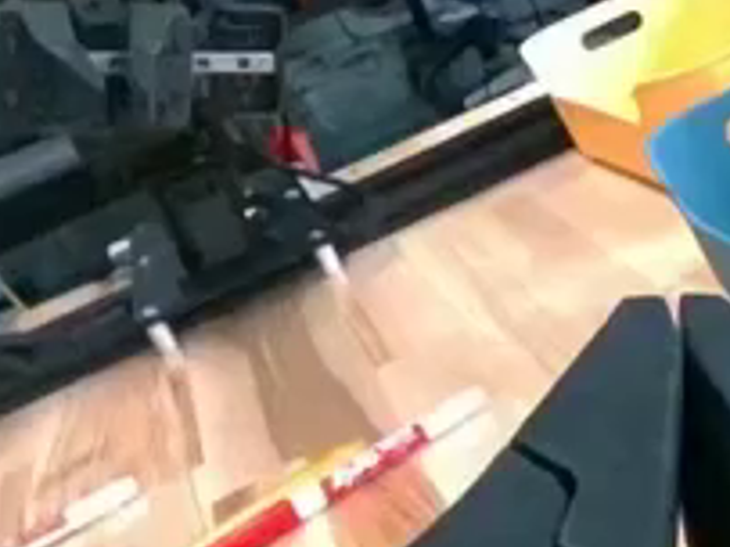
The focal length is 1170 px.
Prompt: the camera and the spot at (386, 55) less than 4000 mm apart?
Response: yes

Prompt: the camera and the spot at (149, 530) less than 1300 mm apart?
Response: yes

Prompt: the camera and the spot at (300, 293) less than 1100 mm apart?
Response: yes

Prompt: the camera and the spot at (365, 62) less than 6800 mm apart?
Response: yes

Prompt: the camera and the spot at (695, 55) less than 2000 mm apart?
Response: yes

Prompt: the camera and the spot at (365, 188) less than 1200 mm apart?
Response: yes

